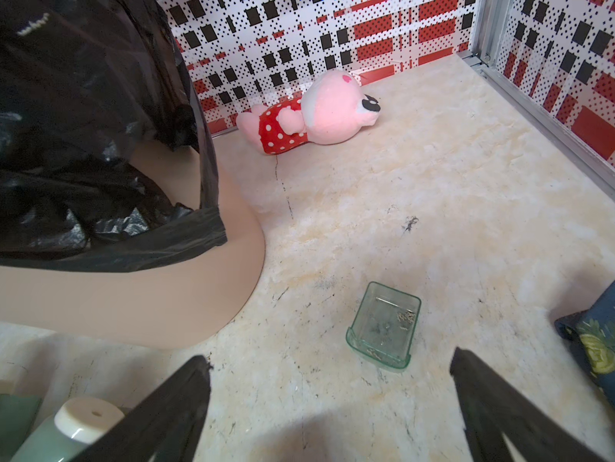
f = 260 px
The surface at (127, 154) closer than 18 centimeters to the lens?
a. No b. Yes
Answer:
b
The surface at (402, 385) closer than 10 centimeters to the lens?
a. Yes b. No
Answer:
b
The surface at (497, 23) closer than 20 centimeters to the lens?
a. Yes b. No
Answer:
b
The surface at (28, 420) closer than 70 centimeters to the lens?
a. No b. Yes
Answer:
b
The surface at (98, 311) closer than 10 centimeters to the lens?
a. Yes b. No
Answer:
b
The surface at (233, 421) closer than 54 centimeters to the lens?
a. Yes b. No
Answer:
a
